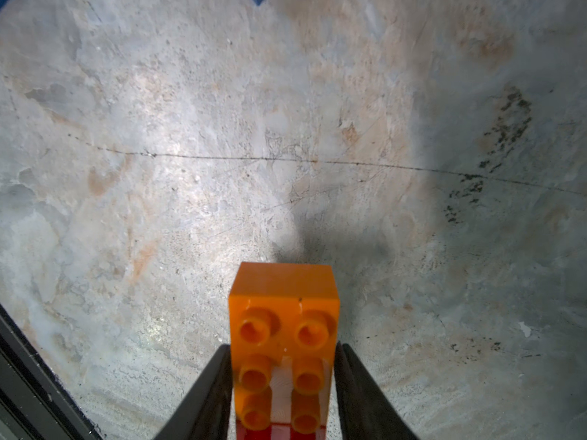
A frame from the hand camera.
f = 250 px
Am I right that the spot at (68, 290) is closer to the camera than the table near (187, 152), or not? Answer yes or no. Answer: no
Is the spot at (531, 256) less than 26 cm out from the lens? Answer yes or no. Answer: yes
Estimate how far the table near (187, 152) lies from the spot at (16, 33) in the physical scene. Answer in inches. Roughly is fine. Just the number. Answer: 3
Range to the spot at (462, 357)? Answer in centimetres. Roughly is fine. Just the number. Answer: 15
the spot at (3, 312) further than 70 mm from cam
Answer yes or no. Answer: yes
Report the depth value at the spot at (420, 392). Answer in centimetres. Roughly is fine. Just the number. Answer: 16
